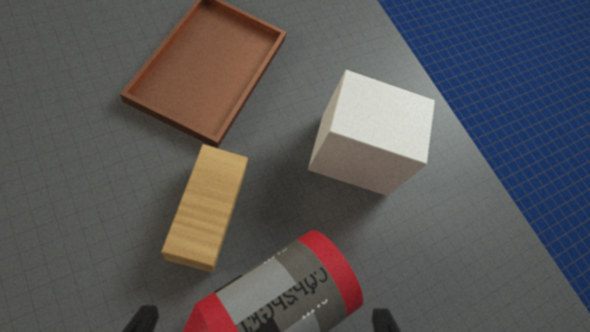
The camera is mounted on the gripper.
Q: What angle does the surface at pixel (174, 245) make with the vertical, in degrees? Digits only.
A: 90
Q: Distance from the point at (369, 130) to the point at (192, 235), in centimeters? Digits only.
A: 15.1
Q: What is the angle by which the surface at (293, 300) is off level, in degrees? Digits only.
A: 2
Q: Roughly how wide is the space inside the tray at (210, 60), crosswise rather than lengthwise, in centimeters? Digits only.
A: 8.5
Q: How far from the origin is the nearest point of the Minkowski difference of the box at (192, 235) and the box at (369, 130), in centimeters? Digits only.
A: 5.6
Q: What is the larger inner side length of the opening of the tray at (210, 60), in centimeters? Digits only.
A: 13.4
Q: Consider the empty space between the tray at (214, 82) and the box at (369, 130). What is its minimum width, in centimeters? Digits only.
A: 7.0
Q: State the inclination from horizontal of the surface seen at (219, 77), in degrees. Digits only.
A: 0
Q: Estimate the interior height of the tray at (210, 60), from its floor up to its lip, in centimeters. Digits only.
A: 0.9
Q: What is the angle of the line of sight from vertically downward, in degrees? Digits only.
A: 26
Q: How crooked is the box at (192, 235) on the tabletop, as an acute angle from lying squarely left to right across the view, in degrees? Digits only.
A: 77
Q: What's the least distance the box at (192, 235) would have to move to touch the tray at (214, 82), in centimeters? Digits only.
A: 1.3
